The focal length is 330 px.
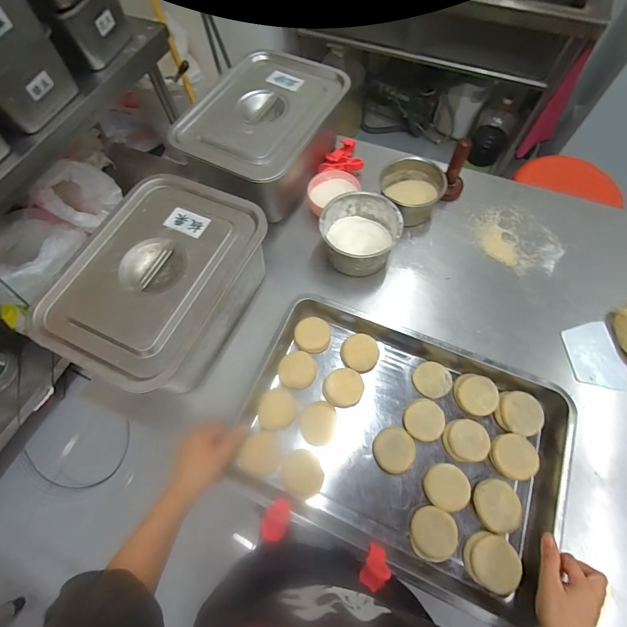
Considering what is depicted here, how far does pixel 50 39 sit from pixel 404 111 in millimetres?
1553

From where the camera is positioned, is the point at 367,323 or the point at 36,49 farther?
the point at 36,49

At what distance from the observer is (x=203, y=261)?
531 mm

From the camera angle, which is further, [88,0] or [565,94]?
[565,94]

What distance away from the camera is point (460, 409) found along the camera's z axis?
0.565 meters

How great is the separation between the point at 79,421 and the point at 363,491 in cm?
133.3

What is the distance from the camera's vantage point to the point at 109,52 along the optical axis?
1.032m

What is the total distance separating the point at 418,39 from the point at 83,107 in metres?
1.275

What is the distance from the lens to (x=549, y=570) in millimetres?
415

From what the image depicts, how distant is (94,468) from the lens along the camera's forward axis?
1283mm

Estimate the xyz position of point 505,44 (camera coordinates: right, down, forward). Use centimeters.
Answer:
(71.1, -99.8, 123.6)

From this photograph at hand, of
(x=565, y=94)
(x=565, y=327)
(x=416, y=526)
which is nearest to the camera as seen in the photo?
(x=416, y=526)

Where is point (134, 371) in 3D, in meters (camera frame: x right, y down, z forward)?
(-0.252, 0.081, 0.468)

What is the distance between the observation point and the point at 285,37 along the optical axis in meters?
1.510

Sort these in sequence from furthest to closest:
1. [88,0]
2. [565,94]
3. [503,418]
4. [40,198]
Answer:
[565,94], [40,198], [88,0], [503,418]

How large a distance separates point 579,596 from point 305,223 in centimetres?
72.0

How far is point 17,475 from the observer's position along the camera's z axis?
1.223 metres

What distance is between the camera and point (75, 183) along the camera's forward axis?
1.216 m

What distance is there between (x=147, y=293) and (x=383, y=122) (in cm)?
191.9

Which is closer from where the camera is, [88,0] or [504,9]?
[88,0]

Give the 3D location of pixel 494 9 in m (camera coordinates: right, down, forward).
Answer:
(0.647, -1.087, 1.191)

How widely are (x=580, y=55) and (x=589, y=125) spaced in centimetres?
58.5

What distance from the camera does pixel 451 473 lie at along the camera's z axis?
0.511 meters
